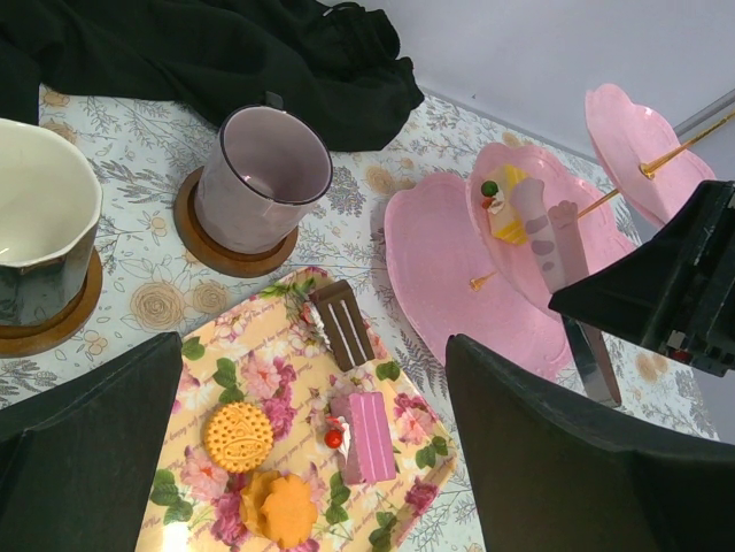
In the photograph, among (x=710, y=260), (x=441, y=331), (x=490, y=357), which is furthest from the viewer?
(x=441, y=331)

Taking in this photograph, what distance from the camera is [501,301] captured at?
1.856 ft

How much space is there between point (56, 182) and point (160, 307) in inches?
4.82

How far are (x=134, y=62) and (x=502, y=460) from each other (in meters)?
0.44

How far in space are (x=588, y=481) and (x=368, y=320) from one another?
384 mm

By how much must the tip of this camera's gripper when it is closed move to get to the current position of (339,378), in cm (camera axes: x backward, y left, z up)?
(-25.9, 0.8, -6.5)

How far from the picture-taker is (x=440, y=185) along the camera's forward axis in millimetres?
592

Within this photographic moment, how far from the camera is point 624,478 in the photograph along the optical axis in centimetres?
6.6

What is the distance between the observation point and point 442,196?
0.59m

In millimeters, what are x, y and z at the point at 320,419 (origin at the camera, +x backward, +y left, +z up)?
(-382, 37, -111)

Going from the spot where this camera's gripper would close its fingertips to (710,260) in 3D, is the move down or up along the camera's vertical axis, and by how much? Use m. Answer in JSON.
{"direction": "up", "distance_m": 0.029}

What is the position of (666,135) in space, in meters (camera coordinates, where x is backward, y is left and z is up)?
(-0.438, -0.250, 0.118)

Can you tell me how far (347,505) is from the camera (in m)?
0.36

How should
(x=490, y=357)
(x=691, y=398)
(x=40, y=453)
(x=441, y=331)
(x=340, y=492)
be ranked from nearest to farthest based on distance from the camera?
(x=40, y=453) → (x=490, y=357) → (x=340, y=492) → (x=441, y=331) → (x=691, y=398)

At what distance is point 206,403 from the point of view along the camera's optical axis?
0.34 meters

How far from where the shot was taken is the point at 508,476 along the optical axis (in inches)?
4.08

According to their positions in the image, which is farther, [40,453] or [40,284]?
[40,284]

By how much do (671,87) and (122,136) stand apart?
2.563 ft

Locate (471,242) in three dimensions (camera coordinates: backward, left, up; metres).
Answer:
(-0.584, -0.118, 0.039)

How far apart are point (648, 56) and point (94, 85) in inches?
28.07

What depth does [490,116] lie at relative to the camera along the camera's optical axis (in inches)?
30.74

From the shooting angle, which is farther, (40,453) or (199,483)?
(199,483)

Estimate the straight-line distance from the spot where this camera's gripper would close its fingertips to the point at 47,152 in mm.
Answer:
201

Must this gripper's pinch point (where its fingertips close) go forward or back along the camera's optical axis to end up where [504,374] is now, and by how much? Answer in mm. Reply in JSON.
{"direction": "back", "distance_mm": 38}

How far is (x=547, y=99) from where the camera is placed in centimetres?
77.0

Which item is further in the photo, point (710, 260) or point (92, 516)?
point (710, 260)

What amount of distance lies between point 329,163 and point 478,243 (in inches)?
10.59
